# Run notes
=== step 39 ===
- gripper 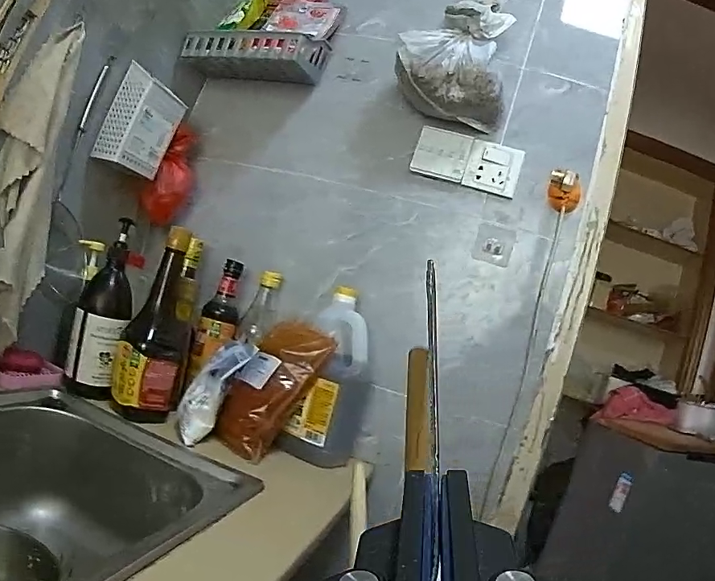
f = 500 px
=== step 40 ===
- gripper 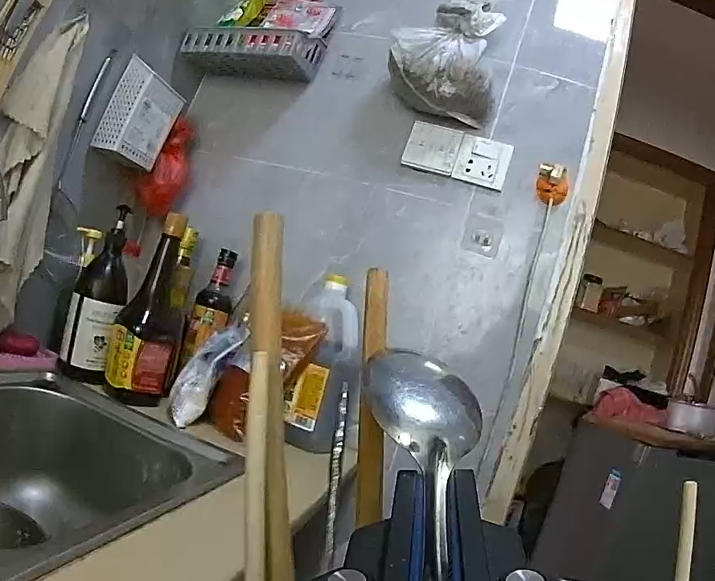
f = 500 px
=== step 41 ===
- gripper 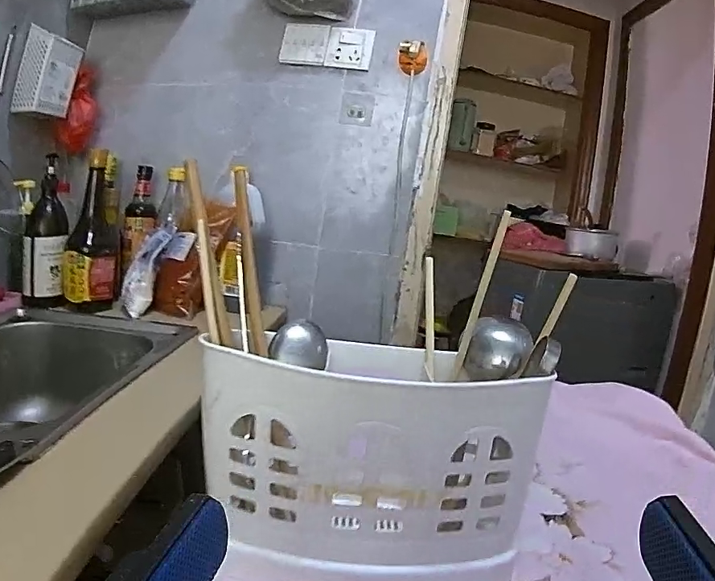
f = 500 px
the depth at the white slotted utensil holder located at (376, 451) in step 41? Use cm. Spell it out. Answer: twenty-two centimetres
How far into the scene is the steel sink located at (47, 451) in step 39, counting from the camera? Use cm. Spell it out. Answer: fifty-four centimetres
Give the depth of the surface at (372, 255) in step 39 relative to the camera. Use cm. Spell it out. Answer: seventy-eight centimetres
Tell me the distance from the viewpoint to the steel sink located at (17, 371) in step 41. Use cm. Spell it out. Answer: sixty-four centimetres
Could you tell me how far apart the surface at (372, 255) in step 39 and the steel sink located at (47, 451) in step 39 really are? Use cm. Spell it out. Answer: fifty-six centimetres
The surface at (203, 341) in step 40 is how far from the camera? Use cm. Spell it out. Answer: seventy-five centimetres
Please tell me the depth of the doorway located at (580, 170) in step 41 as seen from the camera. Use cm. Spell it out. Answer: two hundred three centimetres
